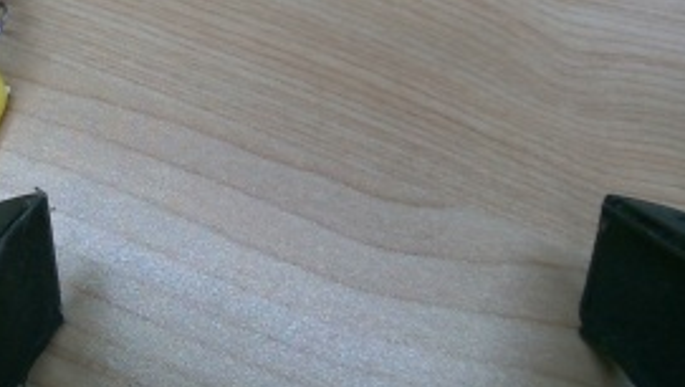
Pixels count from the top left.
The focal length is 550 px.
how much behind the spot at <590, 158> is the spot at <663, 6>
Roughly is fine.
I'd say 22 millimeters.
Guess how far the table near <443, 104> is from the lens. Roughly is fine.
It's about 121 millimeters away.
How far away does the spot at <109, 29> sit from the point where this was shot? Roughly is fine.
119 millimeters.
